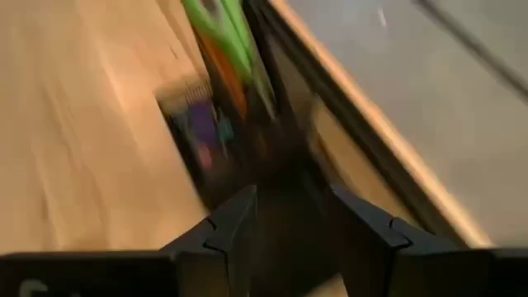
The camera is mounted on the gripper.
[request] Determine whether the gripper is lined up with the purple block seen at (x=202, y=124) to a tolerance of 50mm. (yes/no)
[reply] No.
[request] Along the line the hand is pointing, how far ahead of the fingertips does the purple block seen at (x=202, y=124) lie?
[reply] Along the gripper's pointing direction, the purple block seen at (x=202, y=124) lies ahead of the fingertips by 171mm.
